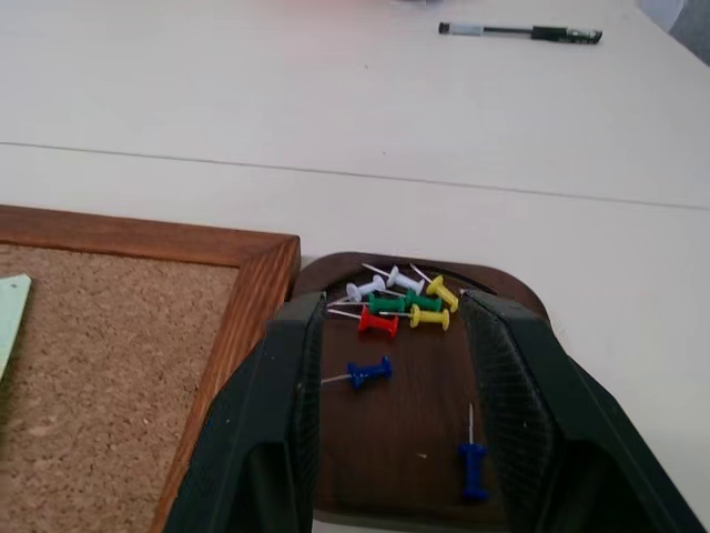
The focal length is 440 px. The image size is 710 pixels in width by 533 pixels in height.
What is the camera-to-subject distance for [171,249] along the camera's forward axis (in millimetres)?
158

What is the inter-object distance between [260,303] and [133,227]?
0.202ft

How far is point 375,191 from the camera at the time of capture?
0.216m

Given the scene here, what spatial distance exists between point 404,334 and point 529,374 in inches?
3.37

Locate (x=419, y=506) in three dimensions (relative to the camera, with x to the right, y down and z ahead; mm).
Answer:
(18, 61, 112)

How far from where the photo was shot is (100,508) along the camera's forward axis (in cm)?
10.2

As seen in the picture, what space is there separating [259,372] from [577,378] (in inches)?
1.88

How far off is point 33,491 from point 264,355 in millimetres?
81

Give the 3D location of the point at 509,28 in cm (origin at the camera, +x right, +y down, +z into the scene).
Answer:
(13.8, -20.7, 37.6)

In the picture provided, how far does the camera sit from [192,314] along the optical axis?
14.2cm

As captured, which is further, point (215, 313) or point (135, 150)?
point (135, 150)

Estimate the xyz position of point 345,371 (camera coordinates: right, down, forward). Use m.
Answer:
(-0.001, 0.033, 0.138)

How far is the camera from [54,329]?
13.5 cm

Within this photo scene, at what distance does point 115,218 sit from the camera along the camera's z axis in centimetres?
16.6

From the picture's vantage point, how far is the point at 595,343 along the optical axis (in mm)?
160

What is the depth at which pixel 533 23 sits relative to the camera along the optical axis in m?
0.402

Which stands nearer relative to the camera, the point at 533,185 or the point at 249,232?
the point at 249,232

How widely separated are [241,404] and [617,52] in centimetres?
44.1

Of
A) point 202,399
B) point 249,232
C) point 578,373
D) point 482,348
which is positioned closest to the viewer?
point 578,373

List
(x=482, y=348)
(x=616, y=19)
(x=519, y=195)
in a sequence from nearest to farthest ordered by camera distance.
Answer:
1. (x=482, y=348)
2. (x=519, y=195)
3. (x=616, y=19)

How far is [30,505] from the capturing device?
101mm

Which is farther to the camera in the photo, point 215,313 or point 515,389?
point 215,313

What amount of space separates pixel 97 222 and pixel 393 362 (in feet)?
0.399
